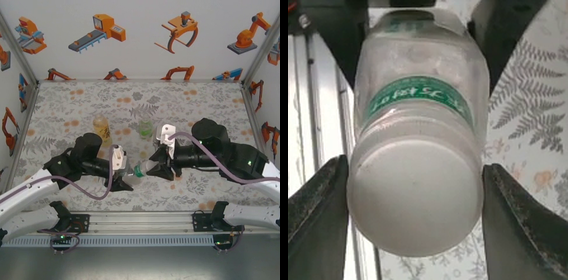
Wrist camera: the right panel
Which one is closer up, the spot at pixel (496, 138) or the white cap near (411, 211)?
The white cap near (411, 211)
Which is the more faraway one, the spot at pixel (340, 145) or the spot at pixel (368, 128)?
The spot at pixel (340, 145)
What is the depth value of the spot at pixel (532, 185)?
483 mm
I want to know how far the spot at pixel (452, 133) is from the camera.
141 mm
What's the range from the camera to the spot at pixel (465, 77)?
192 mm
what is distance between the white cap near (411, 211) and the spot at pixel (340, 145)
366 mm
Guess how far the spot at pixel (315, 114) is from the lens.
506 mm
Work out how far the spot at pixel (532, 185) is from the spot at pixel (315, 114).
227 mm
